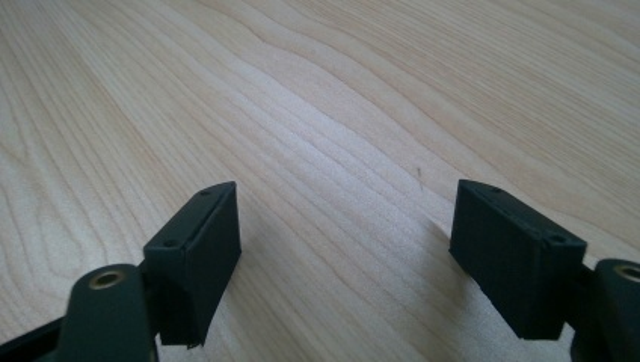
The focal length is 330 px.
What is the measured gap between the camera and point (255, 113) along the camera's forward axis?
13.3 centimetres

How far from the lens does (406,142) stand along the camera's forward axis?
12.6 centimetres

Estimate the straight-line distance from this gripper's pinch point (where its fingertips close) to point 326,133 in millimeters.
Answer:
30

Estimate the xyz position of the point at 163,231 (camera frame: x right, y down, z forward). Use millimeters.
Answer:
(-31, 10, 65)

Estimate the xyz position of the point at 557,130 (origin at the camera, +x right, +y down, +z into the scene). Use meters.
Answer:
(0.094, -0.020, 0.129)

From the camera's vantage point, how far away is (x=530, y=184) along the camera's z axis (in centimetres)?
11.7

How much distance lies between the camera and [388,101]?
0.136m

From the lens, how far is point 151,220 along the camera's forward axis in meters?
0.110

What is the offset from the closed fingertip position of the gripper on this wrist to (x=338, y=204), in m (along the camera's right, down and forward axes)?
(-0.002, 0.002, 0.001)

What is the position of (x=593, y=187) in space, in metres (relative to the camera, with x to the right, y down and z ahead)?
(0.098, 0.003, 0.116)

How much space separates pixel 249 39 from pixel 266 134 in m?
0.059

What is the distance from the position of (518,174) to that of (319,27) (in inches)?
4.37

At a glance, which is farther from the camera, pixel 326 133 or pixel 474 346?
pixel 326 133

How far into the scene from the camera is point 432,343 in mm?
92

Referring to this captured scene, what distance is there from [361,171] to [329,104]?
1.34 inches

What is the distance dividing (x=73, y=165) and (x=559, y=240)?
0.150 meters

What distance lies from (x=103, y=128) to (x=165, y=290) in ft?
0.320

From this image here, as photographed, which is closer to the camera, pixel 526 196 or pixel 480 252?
pixel 480 252

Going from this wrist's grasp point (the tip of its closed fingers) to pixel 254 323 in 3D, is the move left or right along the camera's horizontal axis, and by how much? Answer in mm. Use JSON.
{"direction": "left", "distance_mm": 28}

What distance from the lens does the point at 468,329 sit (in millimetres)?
93

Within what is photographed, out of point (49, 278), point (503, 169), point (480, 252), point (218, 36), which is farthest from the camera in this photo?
point (218, 36)

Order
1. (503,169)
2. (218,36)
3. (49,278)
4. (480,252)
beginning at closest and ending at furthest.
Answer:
(480,252), (49,278), (503,169), (218,36)

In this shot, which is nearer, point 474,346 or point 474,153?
point 474,346

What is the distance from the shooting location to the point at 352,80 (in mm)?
143

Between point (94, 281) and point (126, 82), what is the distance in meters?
0.113

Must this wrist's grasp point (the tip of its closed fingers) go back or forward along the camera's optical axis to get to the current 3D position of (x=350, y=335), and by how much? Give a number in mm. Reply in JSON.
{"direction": "back", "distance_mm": 20}

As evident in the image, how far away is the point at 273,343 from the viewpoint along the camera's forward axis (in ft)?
0.300
